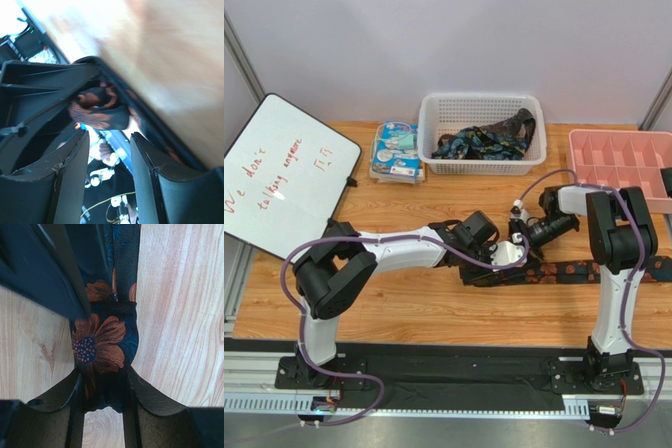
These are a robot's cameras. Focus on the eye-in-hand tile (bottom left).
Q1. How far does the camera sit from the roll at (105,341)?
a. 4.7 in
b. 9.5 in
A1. a. 4.7 in

